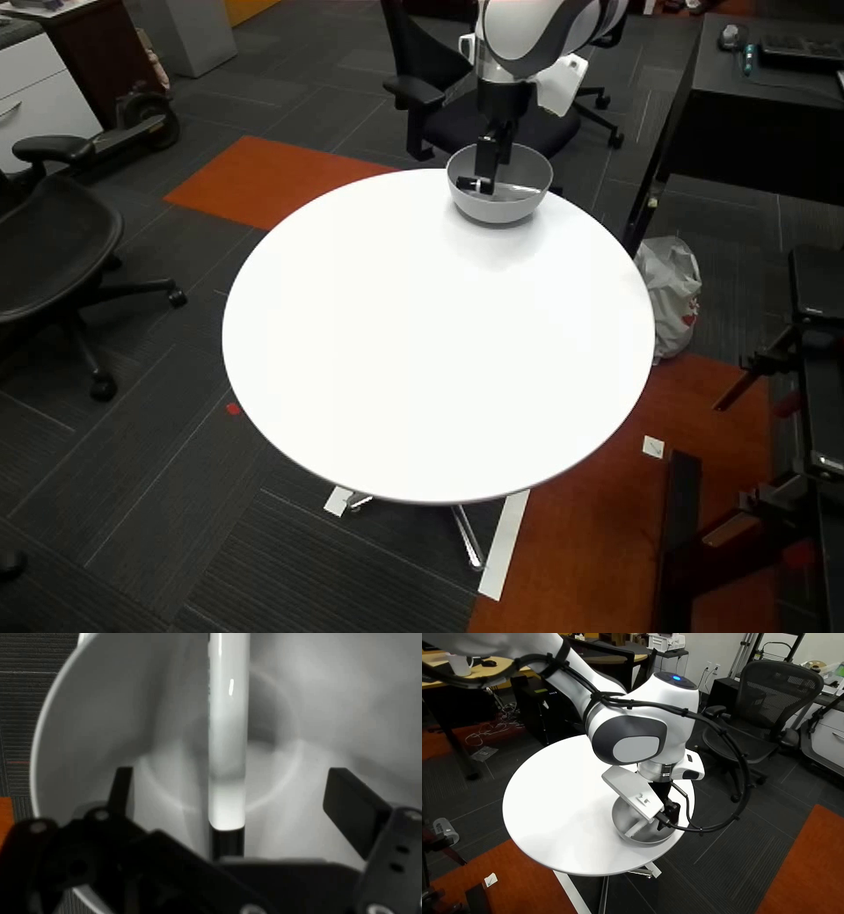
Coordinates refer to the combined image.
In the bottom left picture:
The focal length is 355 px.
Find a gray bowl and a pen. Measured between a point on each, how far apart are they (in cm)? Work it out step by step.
Gray bowl: at (362, 662), depth ≈ 16.0 cm
Pen: at (227, 720), depth ≈ 17.1 cm
Offset in the image plane ≈ 6.4 cm
Depth offset = 17.1 - 16.0 = 1.1 cm
Distance = √(offset in the image plane² + depth offset²) = √(6.4² + 1.1²) = 6.5 cm
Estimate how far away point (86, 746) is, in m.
0.17
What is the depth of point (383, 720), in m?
0.17
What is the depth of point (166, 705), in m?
0.20
